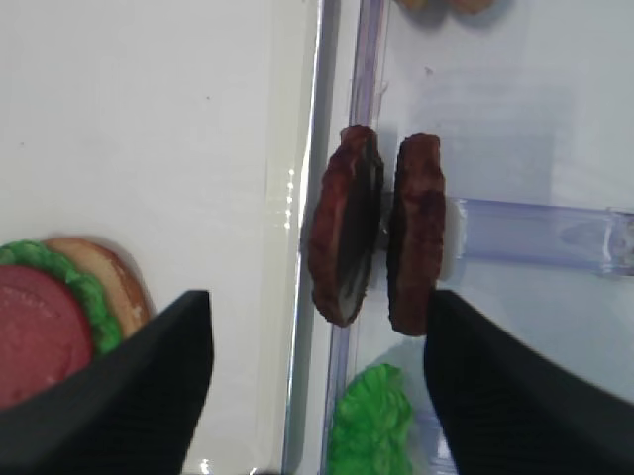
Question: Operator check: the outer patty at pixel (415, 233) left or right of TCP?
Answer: Right.

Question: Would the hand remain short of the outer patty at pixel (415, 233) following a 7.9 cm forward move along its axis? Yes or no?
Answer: No.

